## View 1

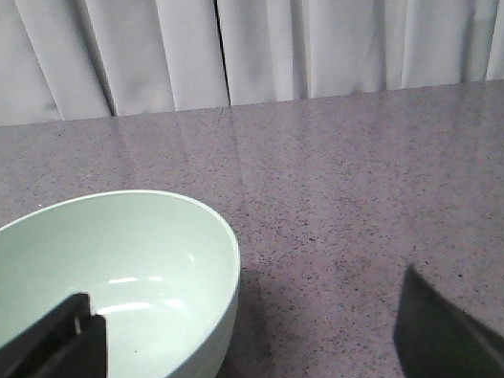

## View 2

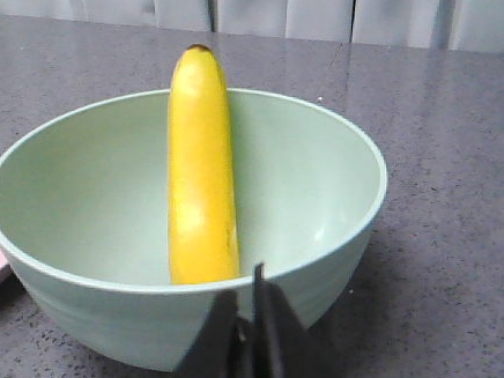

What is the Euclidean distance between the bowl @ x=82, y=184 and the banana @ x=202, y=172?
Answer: 7.9 cm
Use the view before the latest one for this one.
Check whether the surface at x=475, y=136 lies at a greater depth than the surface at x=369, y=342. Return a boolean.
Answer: True
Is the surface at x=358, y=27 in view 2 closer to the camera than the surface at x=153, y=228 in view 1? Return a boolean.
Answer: False
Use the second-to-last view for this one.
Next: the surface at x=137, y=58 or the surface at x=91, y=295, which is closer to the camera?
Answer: The surface at x=91, y=295
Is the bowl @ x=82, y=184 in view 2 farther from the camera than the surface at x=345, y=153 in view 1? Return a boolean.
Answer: False
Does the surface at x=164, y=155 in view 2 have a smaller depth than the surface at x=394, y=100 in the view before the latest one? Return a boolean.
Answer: True
